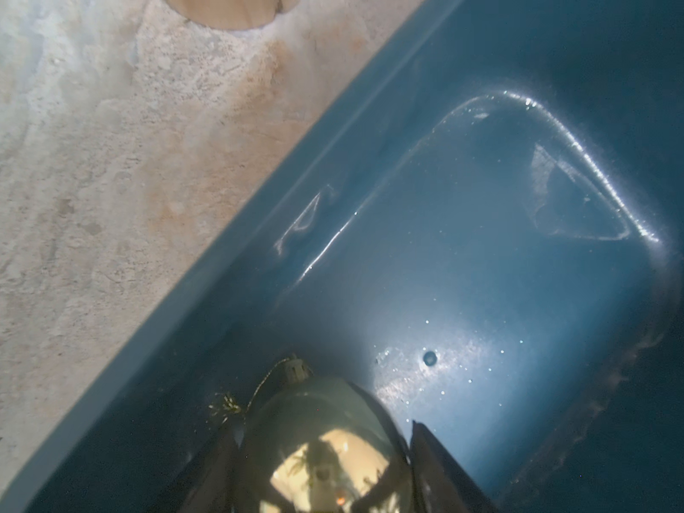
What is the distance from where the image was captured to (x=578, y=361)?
13.4 cm

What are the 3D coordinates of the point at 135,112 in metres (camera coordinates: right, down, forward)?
(-0.083, -0.054, 0.111)

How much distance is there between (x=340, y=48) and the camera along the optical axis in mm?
122

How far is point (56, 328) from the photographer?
106mm

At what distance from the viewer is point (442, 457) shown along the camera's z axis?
0.246ft

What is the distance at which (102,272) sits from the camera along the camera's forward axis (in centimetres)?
10.8

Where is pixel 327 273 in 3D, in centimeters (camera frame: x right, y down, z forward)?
(-0.7, 0.7, 11.7)

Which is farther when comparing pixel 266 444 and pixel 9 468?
pixel 9 468

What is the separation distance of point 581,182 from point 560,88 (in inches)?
1.51

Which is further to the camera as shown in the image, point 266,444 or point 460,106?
point 460,106

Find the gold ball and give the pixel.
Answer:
(313, 399)

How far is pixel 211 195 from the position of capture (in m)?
0.115

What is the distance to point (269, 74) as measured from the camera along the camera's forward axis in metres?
0.118

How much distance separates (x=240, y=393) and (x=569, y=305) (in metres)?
0.147

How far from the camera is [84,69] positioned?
0.357ft

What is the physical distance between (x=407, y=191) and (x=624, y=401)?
0.419 feet
